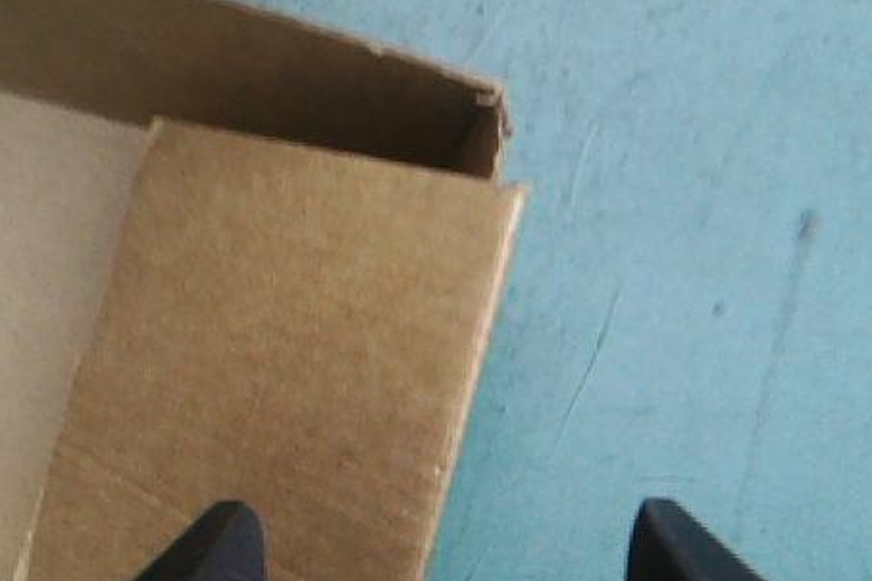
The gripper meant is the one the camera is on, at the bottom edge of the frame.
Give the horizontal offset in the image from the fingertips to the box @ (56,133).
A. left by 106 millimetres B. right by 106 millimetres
A
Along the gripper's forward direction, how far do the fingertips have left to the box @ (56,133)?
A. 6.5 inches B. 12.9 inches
A
